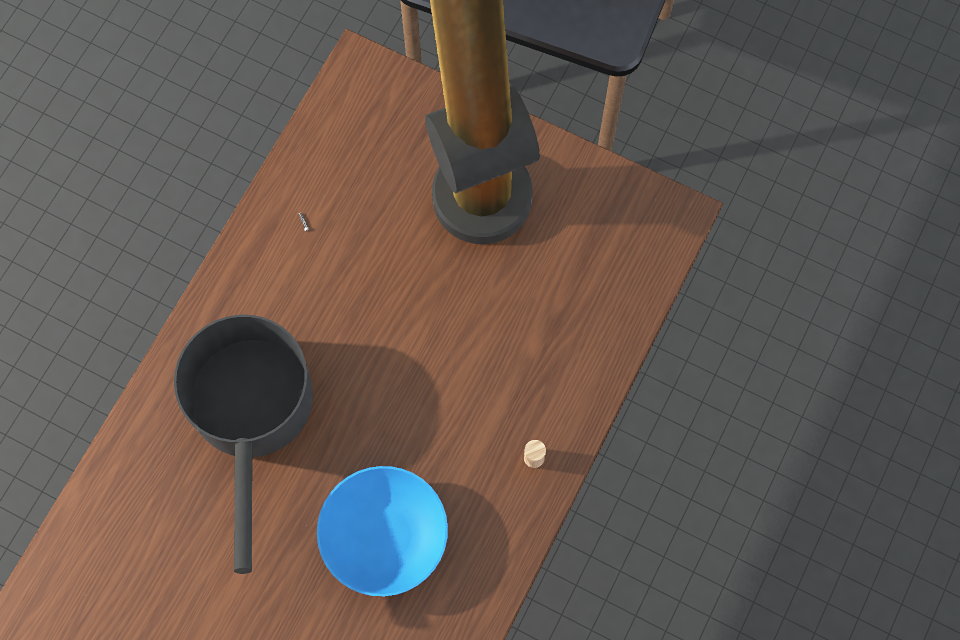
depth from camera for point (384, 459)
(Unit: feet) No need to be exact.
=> ~6 feet
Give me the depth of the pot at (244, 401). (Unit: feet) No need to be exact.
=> ~6 feet
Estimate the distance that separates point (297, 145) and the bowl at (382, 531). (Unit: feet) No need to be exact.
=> ~2 feet
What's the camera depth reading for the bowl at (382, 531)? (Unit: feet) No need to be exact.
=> ~6 feet
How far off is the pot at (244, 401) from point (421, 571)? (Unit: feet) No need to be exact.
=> ~1 foot
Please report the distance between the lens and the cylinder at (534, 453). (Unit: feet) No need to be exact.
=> ~6 feet
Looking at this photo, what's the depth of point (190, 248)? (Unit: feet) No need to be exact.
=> ~9 feet
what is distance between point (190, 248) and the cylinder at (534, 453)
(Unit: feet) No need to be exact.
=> ~4 feet
